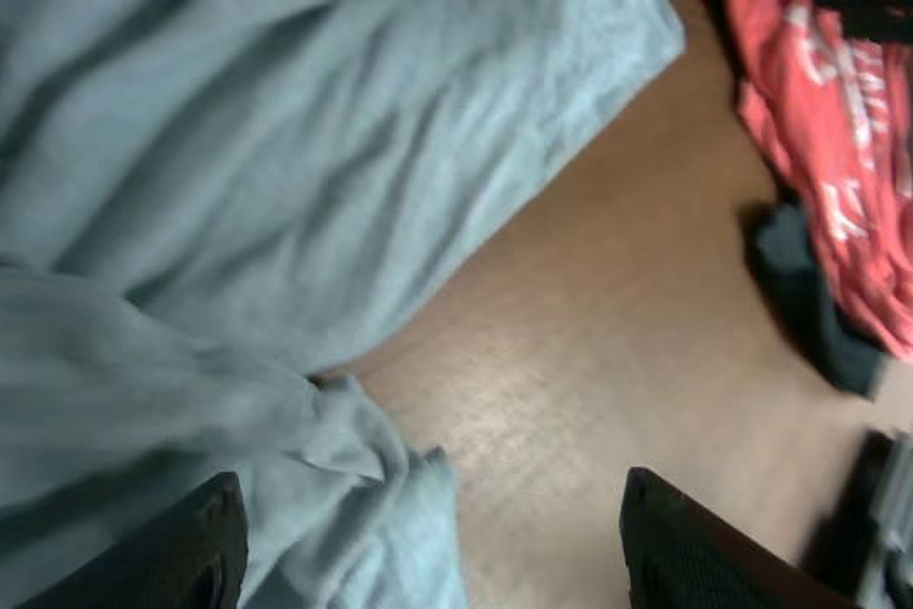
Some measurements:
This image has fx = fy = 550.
1. What's the horizontal offset of the cloth seen at (839, 349) from the tool tip in this view in m? Positive means right.
0.263
2. What's the horizontal offset of the red garment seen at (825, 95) from the tool tip in this view in m? Positive means right.
0.254
3. Tool tip moves 0.17 m along its heading. Still short of the red garment afterwards? True or false?
True
4. Does the TCP fall short of the cloth seen at (839, 349) after 0.5 m along its heading? True or false?
False
5. need the TCP aimed at the red garment, camera frame up or down?
up
